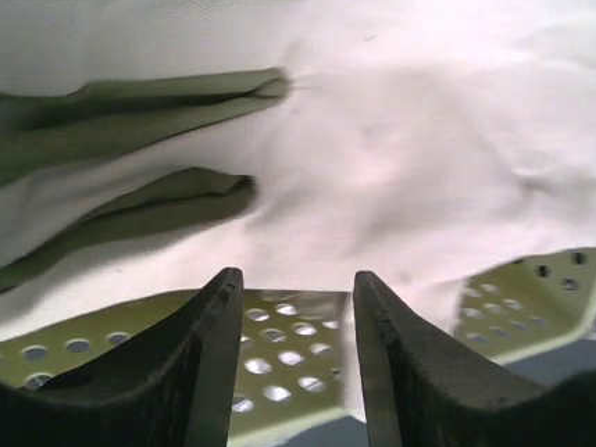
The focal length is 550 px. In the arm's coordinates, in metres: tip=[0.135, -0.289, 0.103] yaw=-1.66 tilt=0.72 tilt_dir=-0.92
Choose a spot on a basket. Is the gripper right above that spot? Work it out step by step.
Basket: pixel (531, 306)
Where the gripper would land: (251, 243)
Gap right in the image ≈ 0.161 m
Gap up in the image ≈ -0.081 m
Image right, in the arm's axes = (cos(yaw), sin(yaw)) = (cos(-1.66), sin(-1.66)) = (-0.089, -0.996)
Image up, in the arm's axes = (-sin(yaw), cos(yaw)) = (0.996, -0.089)
Move = gap right × image right + gap up × image up = 0.161 × (-0.089, -0.996) + (-0.081) × (0.996, -0.089) = (-0.095, -0.153) m
Target = tip + move = (0.135, -0.289) + (-0.095, -0.153) = (0.040, -0.442) m
Distance to move = √((-0.095)² + (-0.153)²) = 0.180 m
Lined up (within 0.02 m)? 0.180 ≥ 0.02, so no
